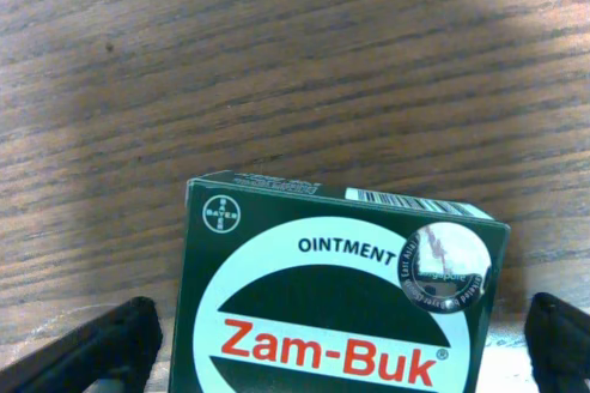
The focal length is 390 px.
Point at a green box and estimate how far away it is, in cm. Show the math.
Location: (336, 292)
Edges: (182, 280), (491, 308)
Size in pixels = √((491 - 182)² + (308 - 280)²) = 310 px
Real size ≈ 6.2 cm
Distance = focal length × real size / size in pixels = 390 × 6.2 / 310 = 7.8 cm
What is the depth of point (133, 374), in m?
0.085
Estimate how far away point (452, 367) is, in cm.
7.7
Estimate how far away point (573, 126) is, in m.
0.095
